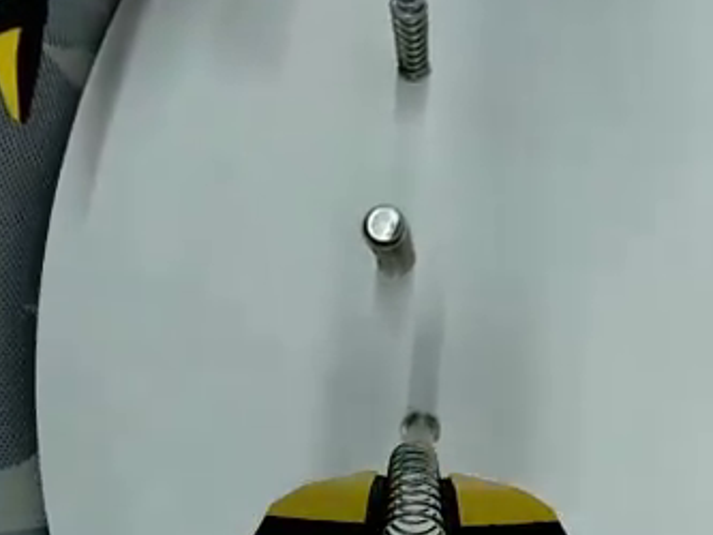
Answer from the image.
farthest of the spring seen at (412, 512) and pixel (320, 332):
pixel (320, 332)
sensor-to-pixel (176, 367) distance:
21.2 cm
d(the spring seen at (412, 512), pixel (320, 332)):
10.9 cm
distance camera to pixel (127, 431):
21.1 cm
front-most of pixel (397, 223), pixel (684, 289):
pixel (397, 223)
